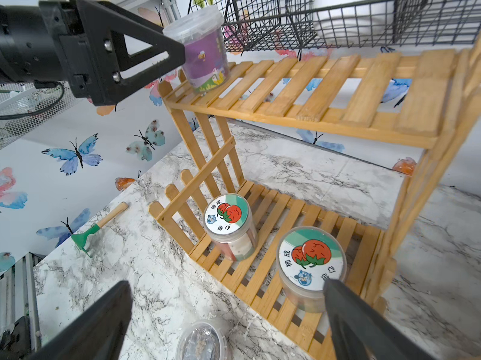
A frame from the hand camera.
Distance and direction, both horizontal and vertical, from the gripper's aim to the purple cup located at (x=207, y=53)?
Left: 0.8 inches, up: 4.1 inches
how far ahead of the gripper tips is the purple cup located at (x=207, y=53) along its axis
7.6 inches
